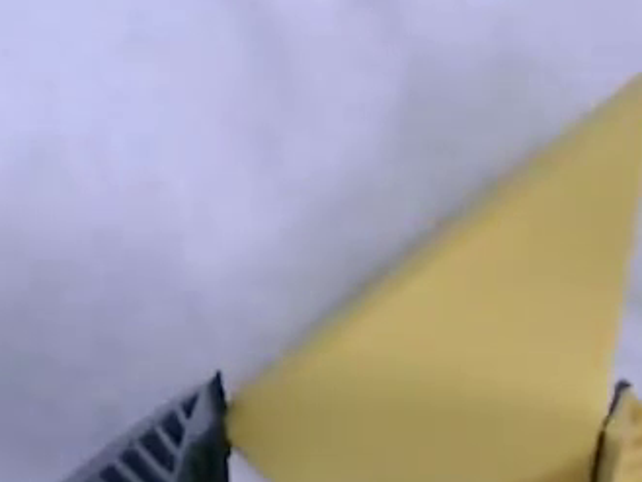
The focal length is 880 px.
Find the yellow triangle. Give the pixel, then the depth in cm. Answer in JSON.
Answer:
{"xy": [506, 299], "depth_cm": 11.0}

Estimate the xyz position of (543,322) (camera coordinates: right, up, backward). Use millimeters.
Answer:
(28, -10, -111)

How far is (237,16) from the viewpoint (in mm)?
110

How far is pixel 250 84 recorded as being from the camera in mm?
113

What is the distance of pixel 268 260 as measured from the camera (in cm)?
12.2

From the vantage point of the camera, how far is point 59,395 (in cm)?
13.1

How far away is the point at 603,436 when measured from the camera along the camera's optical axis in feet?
0.38

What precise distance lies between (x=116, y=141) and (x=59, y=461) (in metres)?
0.05

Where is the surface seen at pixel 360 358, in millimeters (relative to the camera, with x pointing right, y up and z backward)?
(5, -15, -114)

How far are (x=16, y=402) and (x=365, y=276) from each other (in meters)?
0.06

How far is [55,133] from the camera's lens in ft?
0.38

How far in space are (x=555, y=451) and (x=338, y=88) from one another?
0.181ft

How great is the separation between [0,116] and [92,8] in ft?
0.06

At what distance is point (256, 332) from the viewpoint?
127mm

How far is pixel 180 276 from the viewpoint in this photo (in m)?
0.12
